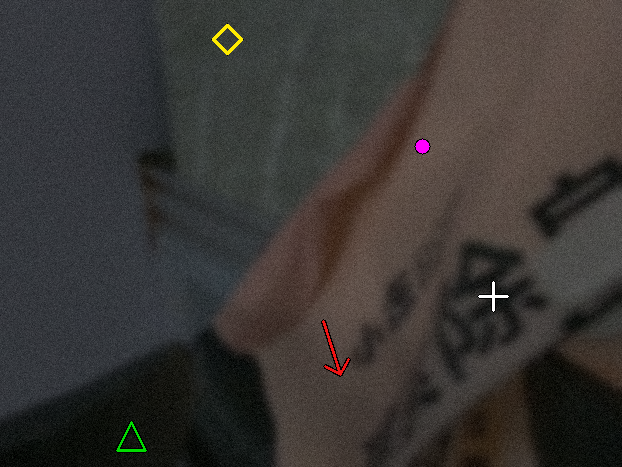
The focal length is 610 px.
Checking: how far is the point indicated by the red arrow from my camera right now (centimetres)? around 17.6cm
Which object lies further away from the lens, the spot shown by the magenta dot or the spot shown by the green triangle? the spot shown by the magenta dot
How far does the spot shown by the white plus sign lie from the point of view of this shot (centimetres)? around 10.9cm
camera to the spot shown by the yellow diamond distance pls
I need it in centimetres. around 41.9cm
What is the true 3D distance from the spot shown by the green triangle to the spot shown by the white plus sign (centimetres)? around 7.2cm
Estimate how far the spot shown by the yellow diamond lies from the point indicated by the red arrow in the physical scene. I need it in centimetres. around 30.2cm
